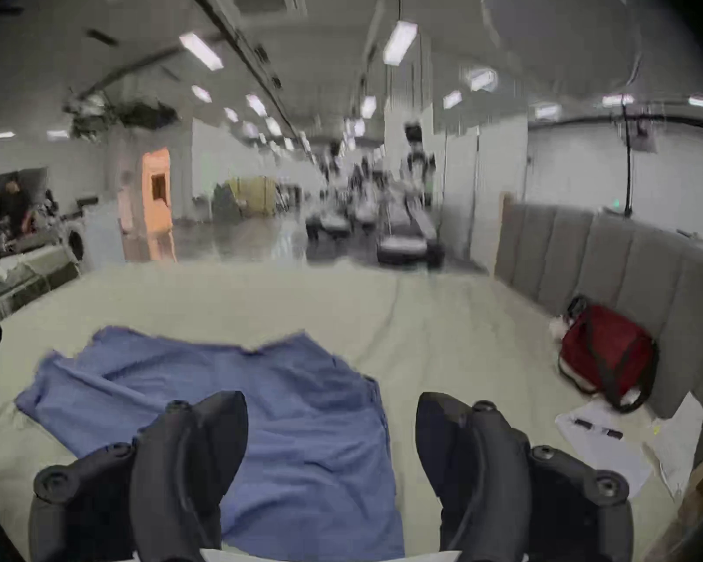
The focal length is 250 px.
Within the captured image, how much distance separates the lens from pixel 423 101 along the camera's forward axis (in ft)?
15.784

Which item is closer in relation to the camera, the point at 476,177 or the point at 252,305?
the point at 252,305

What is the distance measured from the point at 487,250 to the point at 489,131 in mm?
1505

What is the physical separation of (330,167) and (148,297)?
3.414 m

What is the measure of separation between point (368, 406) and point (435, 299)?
19.83 inches

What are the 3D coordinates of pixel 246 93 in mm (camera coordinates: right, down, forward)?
(-3003, -5671, 5599)

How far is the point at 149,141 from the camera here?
16.039 ft

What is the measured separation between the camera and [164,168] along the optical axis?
17.348 feet

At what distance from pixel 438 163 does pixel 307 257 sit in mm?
2885

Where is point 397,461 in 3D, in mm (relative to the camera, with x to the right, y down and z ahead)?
(60, 219, 247)

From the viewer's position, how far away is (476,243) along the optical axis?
296.8 cm

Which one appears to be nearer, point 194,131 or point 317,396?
point 317,396

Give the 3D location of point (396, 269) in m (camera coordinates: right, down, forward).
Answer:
(0.458, -0.121, 2.493)

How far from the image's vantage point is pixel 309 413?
0.295m

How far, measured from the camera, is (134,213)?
549.4 cm

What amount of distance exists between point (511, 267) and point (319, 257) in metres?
2.514

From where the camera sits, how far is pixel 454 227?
3536 mm

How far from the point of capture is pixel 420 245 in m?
2.403

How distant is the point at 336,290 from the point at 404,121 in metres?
5.865

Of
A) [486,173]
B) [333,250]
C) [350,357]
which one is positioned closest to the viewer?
[350,357]

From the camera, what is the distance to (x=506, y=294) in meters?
0.814

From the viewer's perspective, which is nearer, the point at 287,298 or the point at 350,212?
the point at 287,298

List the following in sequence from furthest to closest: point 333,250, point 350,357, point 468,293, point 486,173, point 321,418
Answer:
point 333,250 → point 486,173 → point 468,293 → point 350,357 → point 321,418
